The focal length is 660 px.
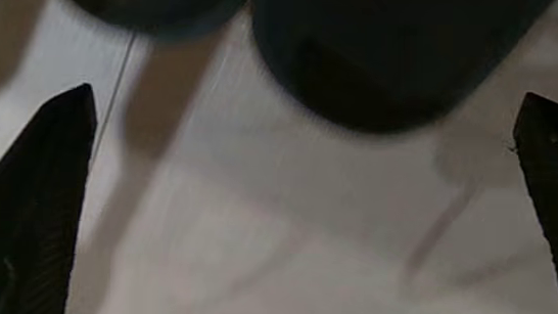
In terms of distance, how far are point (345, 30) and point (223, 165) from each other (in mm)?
137

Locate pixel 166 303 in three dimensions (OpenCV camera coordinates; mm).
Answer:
(-59, 76, 342)

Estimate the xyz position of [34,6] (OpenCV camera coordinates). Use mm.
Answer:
(-120, -73, 313)

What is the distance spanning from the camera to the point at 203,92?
1.025 feet

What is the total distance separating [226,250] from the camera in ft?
1.083

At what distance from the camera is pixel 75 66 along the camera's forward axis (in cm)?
31.6

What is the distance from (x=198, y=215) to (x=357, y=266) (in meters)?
0.082

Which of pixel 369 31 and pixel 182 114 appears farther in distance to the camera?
pixel 182 114

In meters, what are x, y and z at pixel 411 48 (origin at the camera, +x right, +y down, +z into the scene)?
(0.039, -0.032, 0.195)

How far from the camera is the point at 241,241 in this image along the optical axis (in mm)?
328

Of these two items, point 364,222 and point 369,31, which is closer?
point 369,31

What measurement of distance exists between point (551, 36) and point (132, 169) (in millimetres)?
204

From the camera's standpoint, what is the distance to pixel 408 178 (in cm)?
30.9

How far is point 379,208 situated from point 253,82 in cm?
8.4

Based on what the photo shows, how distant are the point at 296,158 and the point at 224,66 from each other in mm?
55

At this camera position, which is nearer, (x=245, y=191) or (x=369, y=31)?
(x=369, y=31)

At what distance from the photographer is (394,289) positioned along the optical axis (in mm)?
324

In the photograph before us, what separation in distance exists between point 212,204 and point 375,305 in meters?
0.094

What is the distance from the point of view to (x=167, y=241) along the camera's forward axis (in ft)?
1.094

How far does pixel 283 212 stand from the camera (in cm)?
32.2

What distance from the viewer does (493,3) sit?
190mm
